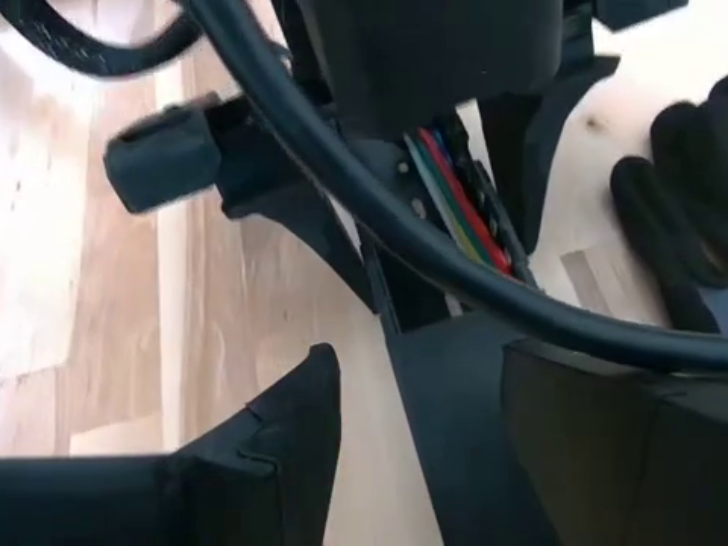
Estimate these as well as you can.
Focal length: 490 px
(1) what depth is the spot at pixel x=458, y=422 at
Solution: about 134 mm
(2) quick check: the spot at pixel x=436, y=411 or the spot at pixel x=580, y=197 closer to cam?
Solution: the spot at pixel x=436, y=411
(3) Which has the larger depth value, the spot at pixel x=105, y=282 or the spot at pixel x=358, y=461?
Solution: the spot at pixel x=105, y=282
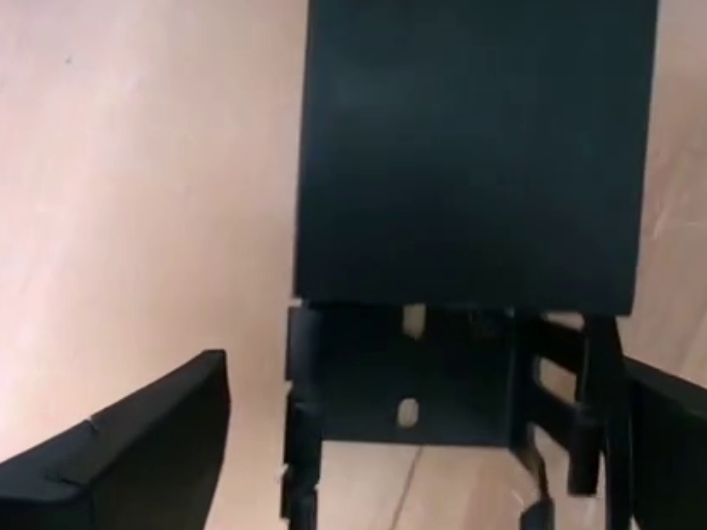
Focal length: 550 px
(4) what depth is the spot at pixel x=439, y=65 at
Solution: about 77 mm
(5) quick check: the spot at pixel x=529, y=24 or the spot at pixel x=286, y=7 closer to cam?
Solution: the spot at pixel x=529, y=24
(6) Which has the larger depth value, the spot at pixel x=175, y=304 or the spot at pixel x=393, y=223?
Solution: the spot at pixel x=175, y=304
